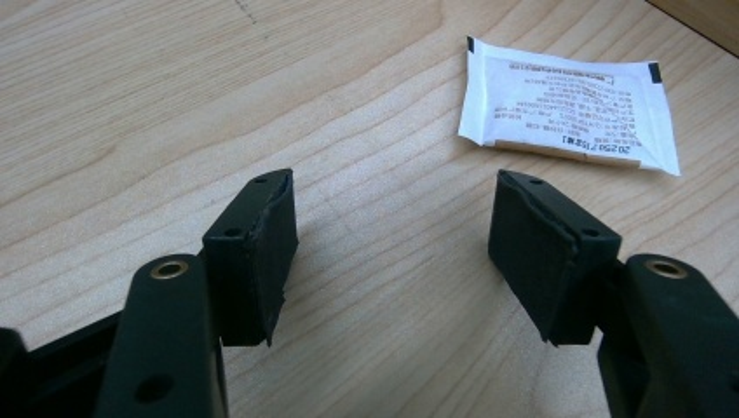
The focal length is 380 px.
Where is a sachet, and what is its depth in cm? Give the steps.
Position in the image: (572, 105)
Endpoints: (466, 92), (670, 119)
Apparent size = sqrt((670 - 466)**2 + (119 - 92)**2) = 206 px
Physical size ~ 6.6 cm
Distance from the camera = focal length * physical size / apparent size = 380 * 6.6 / 206 = 12.2 cm
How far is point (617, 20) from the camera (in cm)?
15.0
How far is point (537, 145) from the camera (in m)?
0.116
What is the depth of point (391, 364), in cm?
9.1
